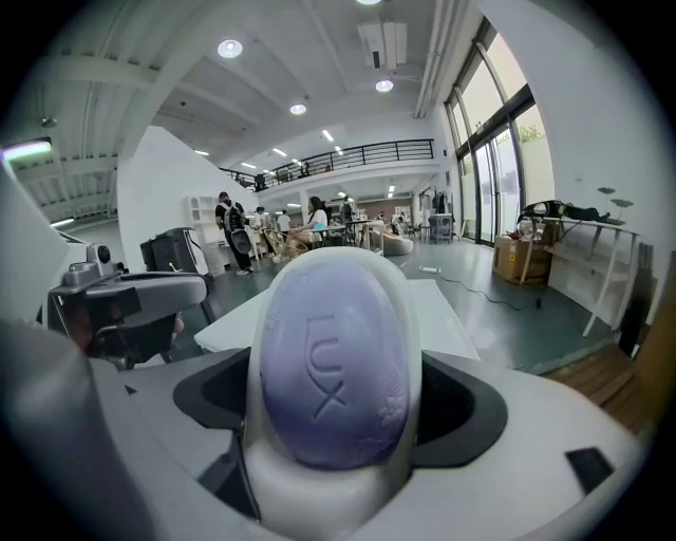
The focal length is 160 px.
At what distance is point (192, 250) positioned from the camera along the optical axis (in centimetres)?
200.5

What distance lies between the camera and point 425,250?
300.5 cm

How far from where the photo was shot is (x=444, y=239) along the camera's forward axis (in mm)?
3683

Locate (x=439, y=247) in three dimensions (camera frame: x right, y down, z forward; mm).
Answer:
(2310, -557, 3121)

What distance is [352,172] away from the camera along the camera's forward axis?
16.601ft

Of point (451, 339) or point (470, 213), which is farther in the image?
point (470, 213)

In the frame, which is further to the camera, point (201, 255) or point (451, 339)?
point (201, 255)

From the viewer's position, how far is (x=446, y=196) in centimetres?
393.3

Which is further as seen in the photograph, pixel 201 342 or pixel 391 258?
pixel 391 258

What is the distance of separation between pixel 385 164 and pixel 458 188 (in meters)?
2.503

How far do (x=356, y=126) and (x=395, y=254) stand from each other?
5.364 metres

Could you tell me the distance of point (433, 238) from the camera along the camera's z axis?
4006mm

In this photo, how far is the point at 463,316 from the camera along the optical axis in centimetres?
95.8

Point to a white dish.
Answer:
(317,496)

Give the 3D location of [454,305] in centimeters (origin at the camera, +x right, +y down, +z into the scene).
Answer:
(97.6, 26.8, 111.0)

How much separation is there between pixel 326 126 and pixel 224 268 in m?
6.204

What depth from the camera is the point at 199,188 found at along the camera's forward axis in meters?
2.856

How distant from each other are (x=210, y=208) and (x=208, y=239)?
2.575 feet
